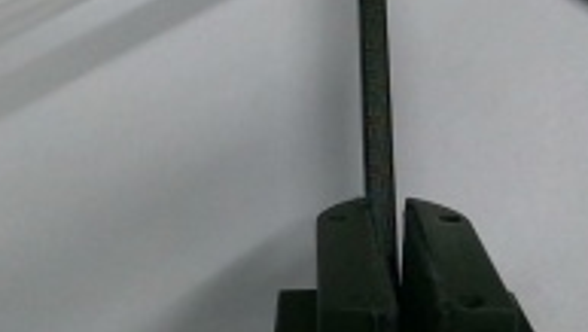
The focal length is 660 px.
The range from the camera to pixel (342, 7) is 15 cm.
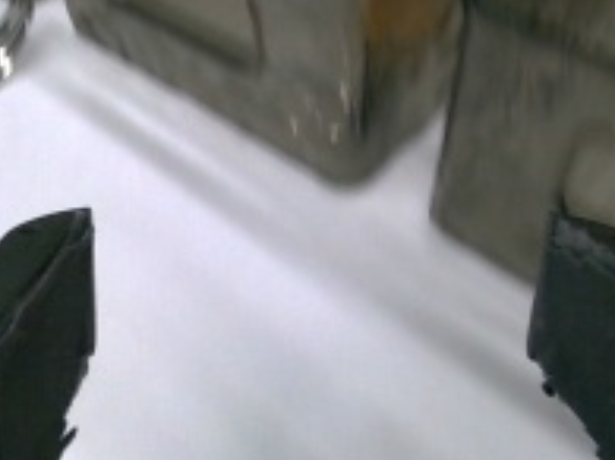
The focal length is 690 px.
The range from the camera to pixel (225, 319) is 19 cm.
